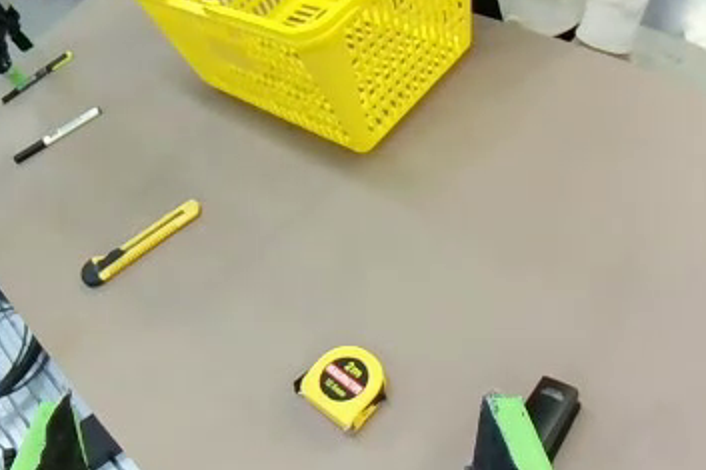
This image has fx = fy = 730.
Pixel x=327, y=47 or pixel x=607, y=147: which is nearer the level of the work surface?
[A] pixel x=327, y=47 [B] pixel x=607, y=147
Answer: B
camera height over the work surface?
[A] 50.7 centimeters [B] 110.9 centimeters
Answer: A
